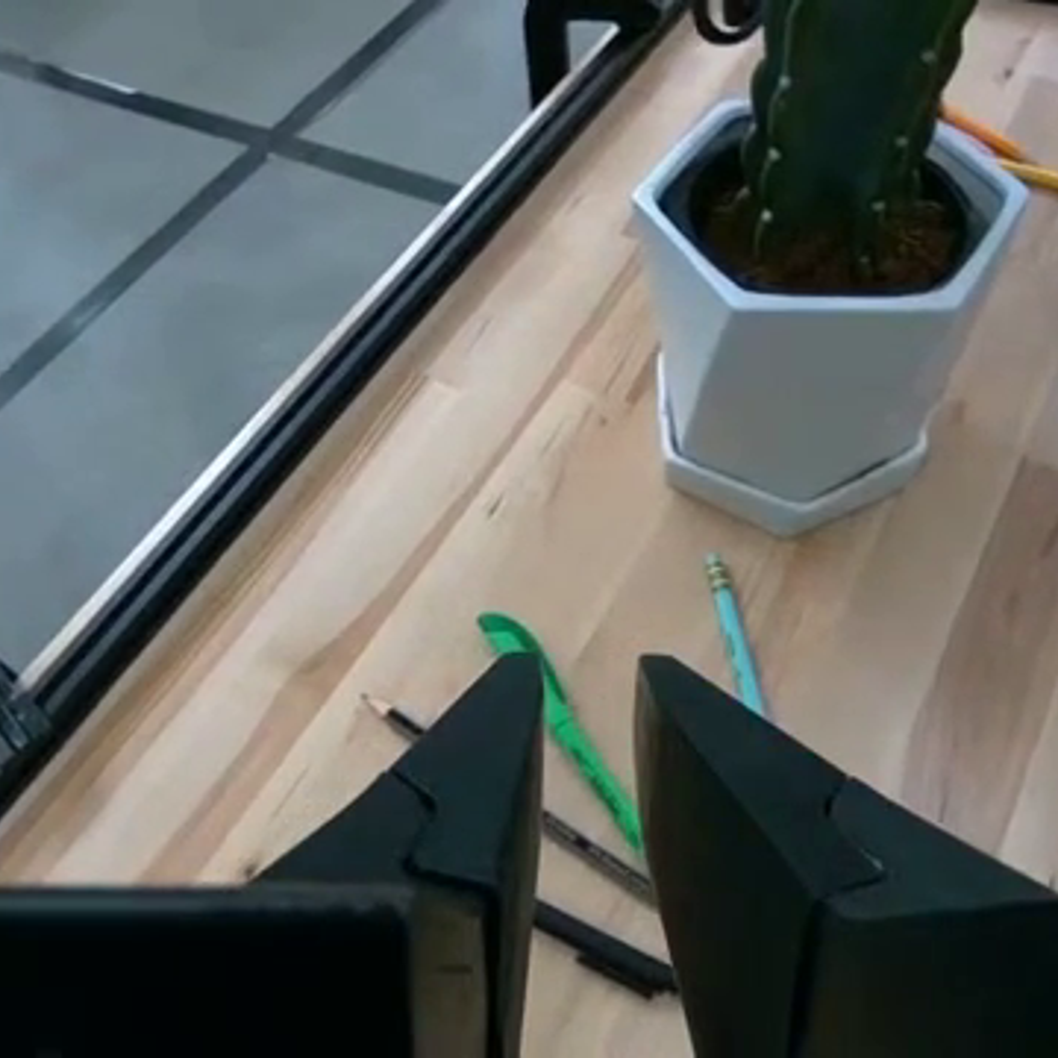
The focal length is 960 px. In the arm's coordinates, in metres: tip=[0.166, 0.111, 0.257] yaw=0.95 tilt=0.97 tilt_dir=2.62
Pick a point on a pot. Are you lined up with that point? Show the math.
Pot: at (797, 377)
Spot straight below the gripper: (656, 1043)
Offset right in the image ≈ 0.074 m
Offset up in the image ≈ 0.210 m
Image right, in the arm's axes = (cos(yaw), sin(yaw)) = (cos(0.95), sin(0.95)) = (0.582, 0.813)
Image up, in the arm's axes = (-sin(yaw), cos(yaw)) = (-0.813, 0.582)
Move = offset right × image right + offset up × image up = 0.074 × (0.582, 0.813) + 0.210 × (-0.813, 0.582) = (-0.128, 0.182) m
New position = tip + move = (0.166, 0.111) + (-0.128, 0.182) = (0.038, 0.293) m
Length of the move = √((-0.128)² + 0.182²) = 0.223 m
Lined up (within 0.02 m)? 0.223 ≥ 0.02, so no
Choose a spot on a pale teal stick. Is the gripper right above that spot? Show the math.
Pale teal stick: at (715, 562)
Spot straight below the gripper: (656, 1043)
Offset right in the image ≈ 0.043 m
Offset up in the image ≈ 0.194 m
Image right, in the arm's axes = (cos(yaw), sin(yaw)) = (cos(0.95), sin(0.95)) = (0.582, 0.813)
Image up, in the arm's axes = (-sin(yaw), cos(yaw)) = (-0.813, 0.582)
Move = offset right × image right + offset up × image up = 0.043 × (0.582, 0.813) + 0.194 × (-0.813, 0.582) = (-0.133, 0.148) m
New position = tip + move = (0.166, 0.111) + (-0.133, 0.148) = (0.033, 0.259) m
Length of the move = √((-0.133)² + 0.148²) = 0.199 m
Lined up (within 0.02 m)? 0.199 ≥ 0.02, so no
